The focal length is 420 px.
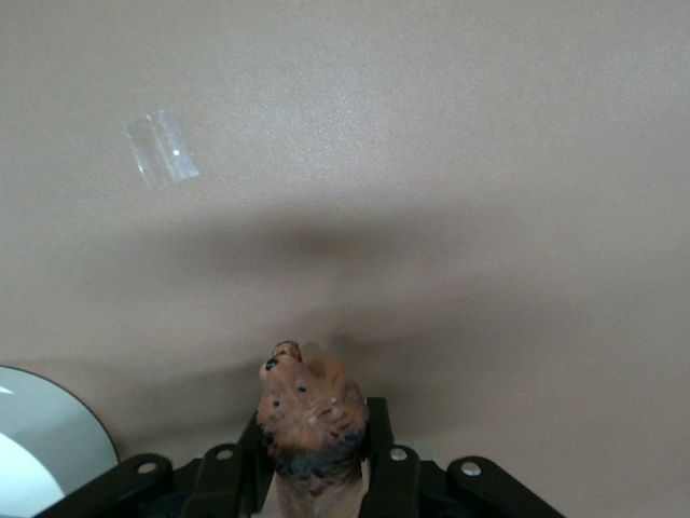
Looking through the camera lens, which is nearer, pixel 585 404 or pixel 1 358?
pixel 1 358

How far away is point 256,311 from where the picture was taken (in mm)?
191

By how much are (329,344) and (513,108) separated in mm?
135

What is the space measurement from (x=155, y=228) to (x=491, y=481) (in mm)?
158

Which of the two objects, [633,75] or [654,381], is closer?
[633,75]

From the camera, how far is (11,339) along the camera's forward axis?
7.27 inches

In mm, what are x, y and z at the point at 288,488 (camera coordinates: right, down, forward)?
(-19, 70, 130)

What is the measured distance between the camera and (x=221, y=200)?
18.1 cm

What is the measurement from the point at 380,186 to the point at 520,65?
0.080m

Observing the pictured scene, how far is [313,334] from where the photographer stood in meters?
0.196

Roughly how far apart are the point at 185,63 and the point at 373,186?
92 millimetres

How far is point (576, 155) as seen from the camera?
190mm

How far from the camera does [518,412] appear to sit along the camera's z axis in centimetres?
21.2

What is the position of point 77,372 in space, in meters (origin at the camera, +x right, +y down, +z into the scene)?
(-0.124, 0.050, 0.190)

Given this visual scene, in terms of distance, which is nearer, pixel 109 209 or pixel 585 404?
pixel 109 209

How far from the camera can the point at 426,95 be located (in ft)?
0.589

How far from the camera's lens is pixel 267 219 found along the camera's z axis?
0.184 meters
